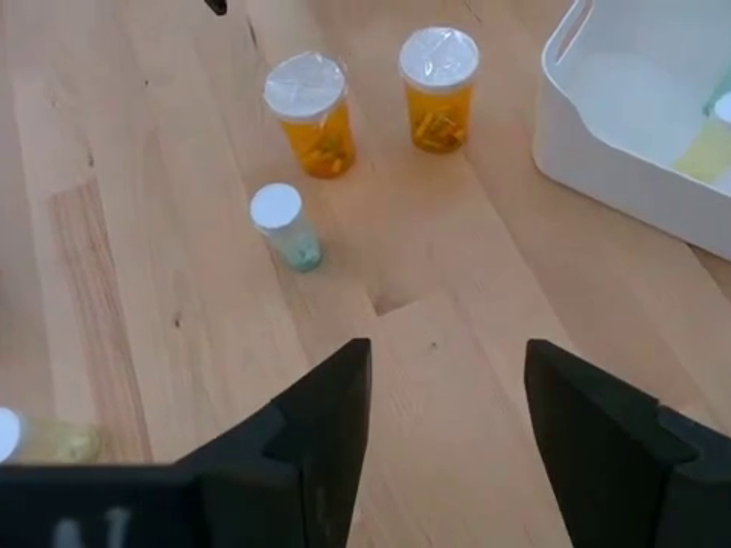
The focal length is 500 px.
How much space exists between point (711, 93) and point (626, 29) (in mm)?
73

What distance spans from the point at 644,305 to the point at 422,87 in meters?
0.178

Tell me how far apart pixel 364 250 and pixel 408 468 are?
5.10 inches

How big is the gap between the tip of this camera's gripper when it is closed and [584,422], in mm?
36

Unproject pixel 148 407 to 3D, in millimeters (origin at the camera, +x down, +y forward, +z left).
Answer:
(75, 288, 121)

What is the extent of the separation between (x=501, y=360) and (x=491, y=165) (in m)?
0.131

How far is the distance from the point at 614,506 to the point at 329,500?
0.134ft

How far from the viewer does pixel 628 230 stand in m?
0.291

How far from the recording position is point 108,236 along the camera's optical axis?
338mm

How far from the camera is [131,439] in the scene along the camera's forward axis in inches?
11.13

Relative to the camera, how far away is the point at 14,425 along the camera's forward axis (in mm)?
229

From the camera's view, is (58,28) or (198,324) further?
(58,28)

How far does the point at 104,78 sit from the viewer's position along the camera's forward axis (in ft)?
1.306

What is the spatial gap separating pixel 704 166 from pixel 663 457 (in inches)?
11.01

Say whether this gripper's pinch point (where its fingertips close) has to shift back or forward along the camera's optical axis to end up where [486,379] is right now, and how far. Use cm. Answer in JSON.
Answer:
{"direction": "forward", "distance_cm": 16.0}

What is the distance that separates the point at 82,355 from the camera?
0.307m

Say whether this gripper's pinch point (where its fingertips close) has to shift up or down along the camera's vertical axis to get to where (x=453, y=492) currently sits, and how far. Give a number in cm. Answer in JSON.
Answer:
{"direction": "down", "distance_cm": 9.3}

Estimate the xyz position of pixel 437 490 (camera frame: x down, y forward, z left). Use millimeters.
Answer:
(111, 249, -38)

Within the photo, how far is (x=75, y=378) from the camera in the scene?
302 mm

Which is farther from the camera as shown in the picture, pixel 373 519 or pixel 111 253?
pixel 111 253

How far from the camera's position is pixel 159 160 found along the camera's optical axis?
0.358m

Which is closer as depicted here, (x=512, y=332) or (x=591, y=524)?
(x=591, y=524)

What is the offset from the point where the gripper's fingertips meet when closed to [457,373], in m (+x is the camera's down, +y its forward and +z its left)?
(0.037, 0.164, -0.032)

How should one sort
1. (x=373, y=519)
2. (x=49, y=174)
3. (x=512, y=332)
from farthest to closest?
(x=49, y=174)
(x=512, y=332)
(x=373, y=519)

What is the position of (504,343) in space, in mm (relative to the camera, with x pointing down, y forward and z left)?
(39, 274, -79)

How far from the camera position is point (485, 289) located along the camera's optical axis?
11.35 inches

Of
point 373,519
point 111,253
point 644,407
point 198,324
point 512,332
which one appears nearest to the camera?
point 644,407
